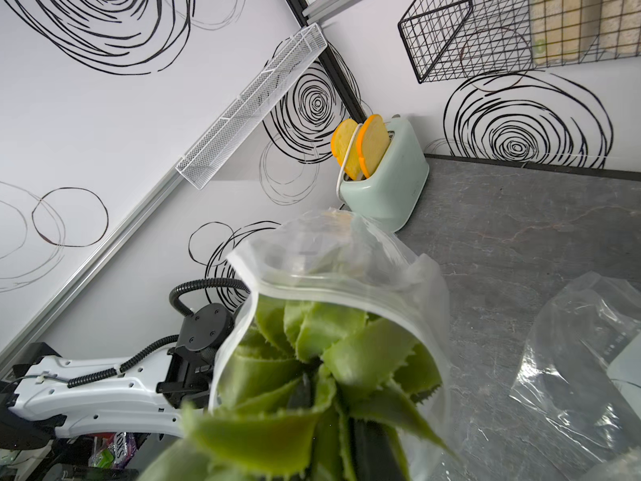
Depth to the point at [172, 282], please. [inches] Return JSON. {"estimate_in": 28.2}
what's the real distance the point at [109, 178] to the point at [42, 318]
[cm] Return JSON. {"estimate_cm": 30.9}
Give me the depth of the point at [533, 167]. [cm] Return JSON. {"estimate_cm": 55.2}
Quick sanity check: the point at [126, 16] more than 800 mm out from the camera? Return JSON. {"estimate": false}
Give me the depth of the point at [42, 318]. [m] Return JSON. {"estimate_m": 0.584}
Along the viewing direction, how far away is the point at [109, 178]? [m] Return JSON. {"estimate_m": 0.585}
